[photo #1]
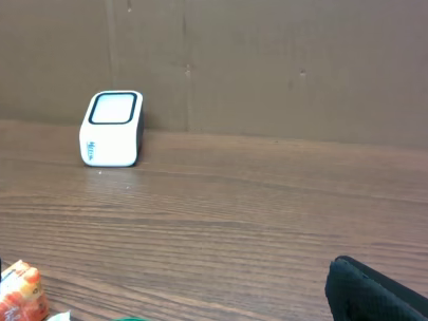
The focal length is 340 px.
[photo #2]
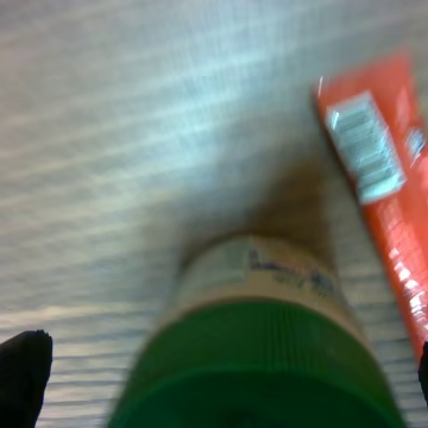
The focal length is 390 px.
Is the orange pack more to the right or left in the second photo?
right
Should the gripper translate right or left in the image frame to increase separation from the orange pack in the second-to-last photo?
right
